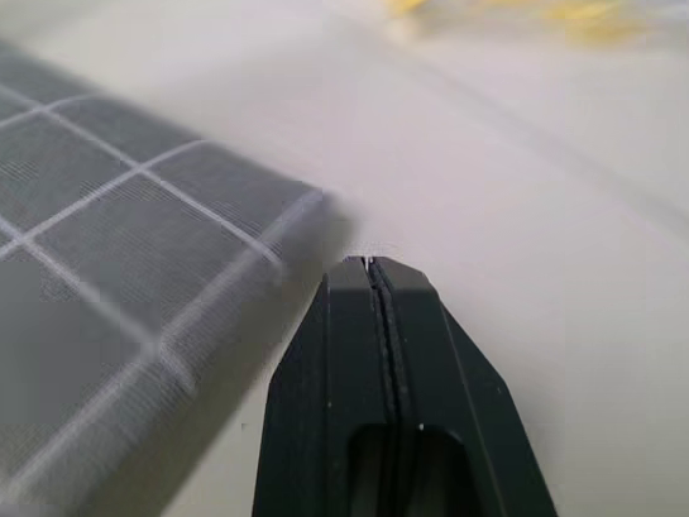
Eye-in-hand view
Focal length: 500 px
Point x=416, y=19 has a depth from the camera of 24.7 centimetres.
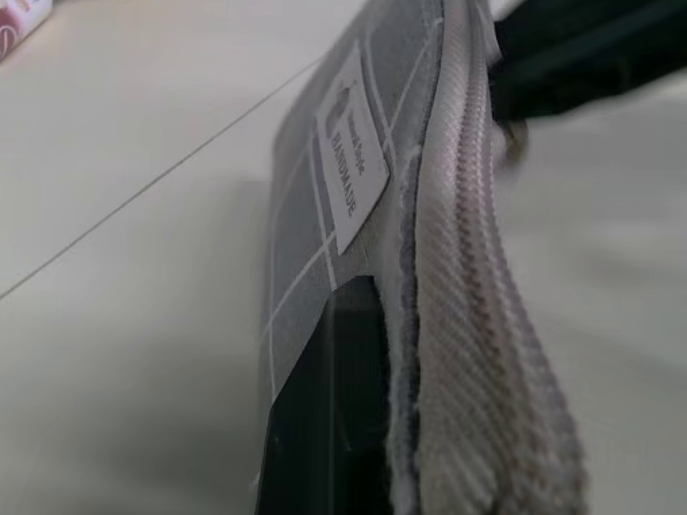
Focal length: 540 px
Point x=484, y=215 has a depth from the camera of 7.0 centimetres.
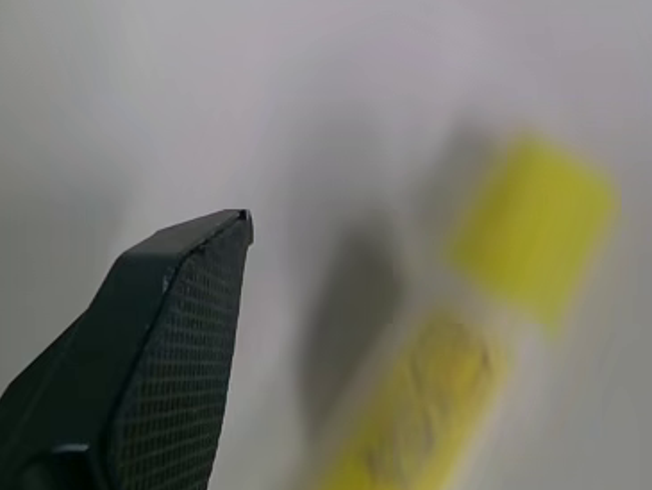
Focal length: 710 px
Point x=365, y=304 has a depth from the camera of 14.2 centimetres.
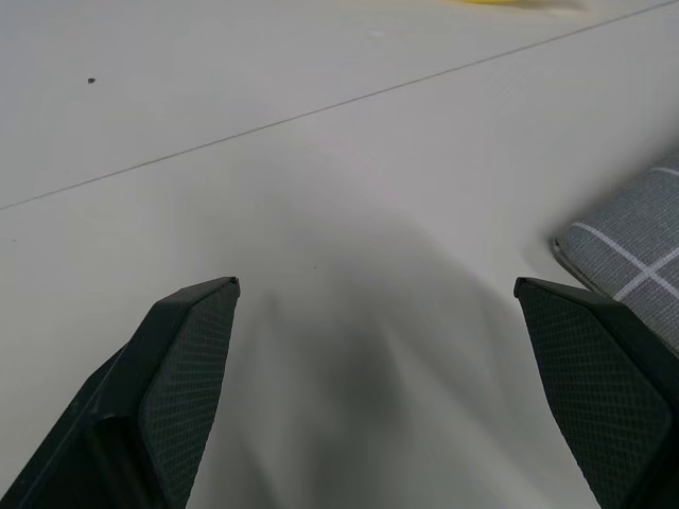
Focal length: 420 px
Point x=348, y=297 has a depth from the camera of 14.0 centimetres.
